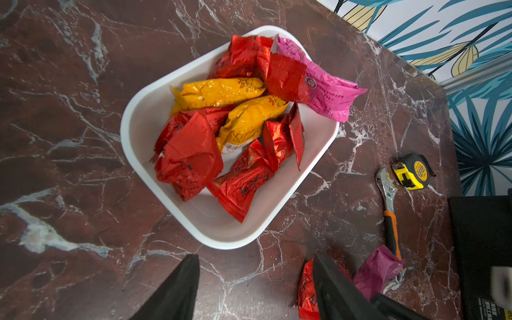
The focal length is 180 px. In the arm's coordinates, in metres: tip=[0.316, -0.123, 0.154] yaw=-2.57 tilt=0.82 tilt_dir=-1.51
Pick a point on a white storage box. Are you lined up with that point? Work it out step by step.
White storage box: pixel (233, 236)
Where the gripper would land if lowered vertically: (216, 236)
Offset right in the image ≈ 0.019 m
Offset up in the image ≈ -0.002 m
Image right, in the arm's axes = (cos(yaw), sin(yaw)) = (cos(-2.57), sin(-2.57)) = (-0.841, -0.541)
Image up, in the arm's axes = (-sin(yaw), cos(yaw)) = (0.541, -0.841)
Move = offset right · image right + offset up · image up = 0.019 · (-0.841, -0.541) + (-0.002) · (0.541, -0.841) = (-0.017, -0.009) m
New position = tip + move = (0.316, -0.123) + (-0.017, -0.009) = (0.299, -0.132) m
Distance to move = √((-0.017)² + (-0.009)²) = 0.019 m
Lined up (within 0.02 m)? 0.019 < 0.02, so yes
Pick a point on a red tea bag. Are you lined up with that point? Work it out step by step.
Red tea bag: pixel (189, 164)
Where the gripper would land if lowered vertically: (216, 236)
Offset right in the image ≈ -0.028 m
Offset up in the image ≈ 0.061 m
Image right, in the arm's axes = (cos(yaw), sin(yaw)) = (cos(-2.57), sin(-2.57)) = (-0.841, -0.541)
Image up, in the arm's axes = (-sin(yaw), cos(yaw)) = (0.541, -0.841)
Move = offset right · image right + offset up · image up = -0.028 · (-0.841, -0.541) + 0.061 · (0.541, -0.841) = (0.057, -0.036) m
New position = tip + move = (0.316, -0.123) + (0.057, -0.036) = (0.373, -0.159) m
Distance to move = √(0.057² + (-0.036)²) = 0.067 m
Lined up (within 0.02 m)? 0.067 ≥ 0.02, so no
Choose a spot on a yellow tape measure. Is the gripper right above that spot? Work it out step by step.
Yellow tape measure: pixel (413, 170)
Where the gripper would land if lowered vertically: (216, 236)
Offset right in the image ≈ 0.419 m
Offset up in the image ≈ 0.087 m
Image right, in the arm's axes = (cos(yaw), sin(yaw)) = (cos(-2.57), sin(-2.57)) = (-0.841, -0.541)
Image up, in the arm's axes = (-sin(yaw), cos(yaw)) = (0.541, -0.841)
Move = offset right · image right + offset up · image up = 0.419 · (-0.841, -0.541) + 0.087 · (0.541, -0.841) = (-0.305, -0.300) m
New position = tip + move = (0.316, -0.123) + (-0.305, -0.300) = (0.011, -0.423) m
Distance to move = √((-0.305)² + (-0.300)²) = 0.428 m
Lined up (within 0.02 m)? 0.428 ≥ 0.02, so no
